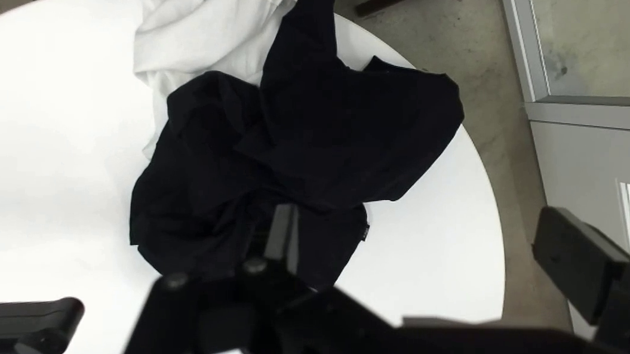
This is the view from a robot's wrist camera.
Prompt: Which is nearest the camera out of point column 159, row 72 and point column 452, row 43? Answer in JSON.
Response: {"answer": "point column 159, row 72"}

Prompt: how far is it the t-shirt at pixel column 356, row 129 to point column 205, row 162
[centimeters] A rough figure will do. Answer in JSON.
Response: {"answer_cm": 17}

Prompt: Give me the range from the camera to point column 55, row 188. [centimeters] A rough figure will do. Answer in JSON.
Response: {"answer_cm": 52}

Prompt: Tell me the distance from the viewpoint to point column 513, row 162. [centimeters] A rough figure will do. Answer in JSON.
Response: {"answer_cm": 147}

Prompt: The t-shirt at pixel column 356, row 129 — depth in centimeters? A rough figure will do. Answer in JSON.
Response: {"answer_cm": 49}

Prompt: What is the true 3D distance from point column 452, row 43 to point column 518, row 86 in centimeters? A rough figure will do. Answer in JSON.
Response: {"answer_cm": 28}

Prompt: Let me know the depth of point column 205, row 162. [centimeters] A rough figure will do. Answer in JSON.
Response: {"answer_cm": 48}

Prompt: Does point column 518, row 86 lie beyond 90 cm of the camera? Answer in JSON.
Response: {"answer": true}

